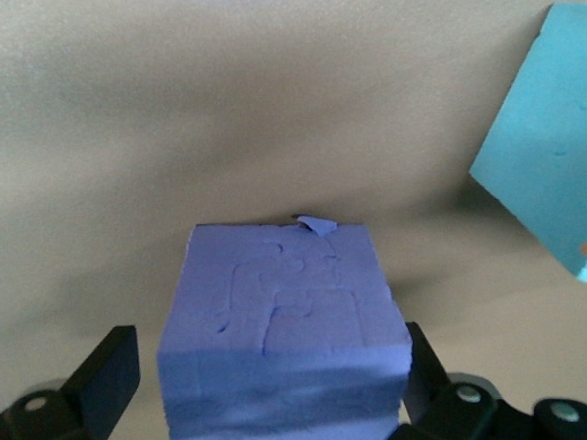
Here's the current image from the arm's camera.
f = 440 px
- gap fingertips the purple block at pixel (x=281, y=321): 59 millimeters
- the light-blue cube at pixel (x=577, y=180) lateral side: right
